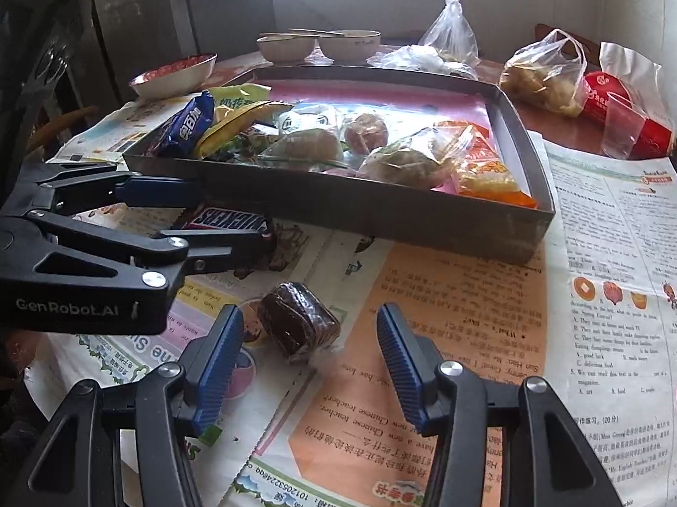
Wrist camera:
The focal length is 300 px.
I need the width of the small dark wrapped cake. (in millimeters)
31 millimeters

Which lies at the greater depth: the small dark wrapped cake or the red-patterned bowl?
the red-patterned bowl

